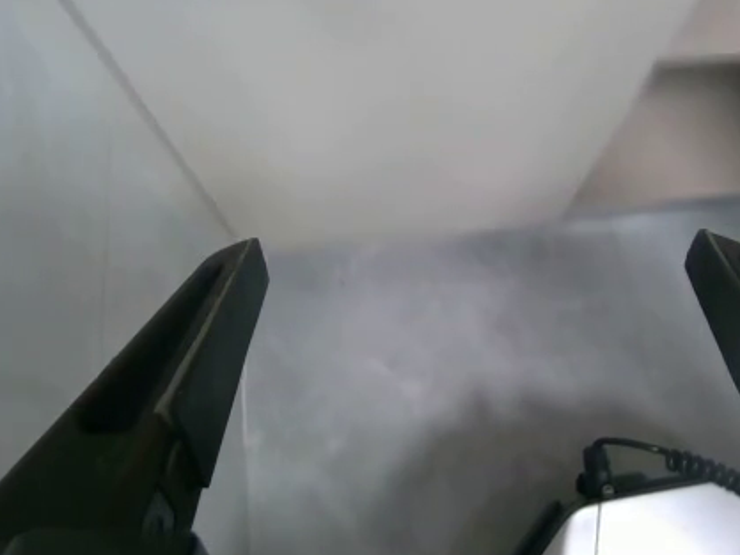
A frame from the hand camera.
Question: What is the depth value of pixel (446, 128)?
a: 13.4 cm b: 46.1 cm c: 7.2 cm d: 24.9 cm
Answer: b

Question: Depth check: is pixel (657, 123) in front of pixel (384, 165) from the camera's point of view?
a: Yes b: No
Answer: b

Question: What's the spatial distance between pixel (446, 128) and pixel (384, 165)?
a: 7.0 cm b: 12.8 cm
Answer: a

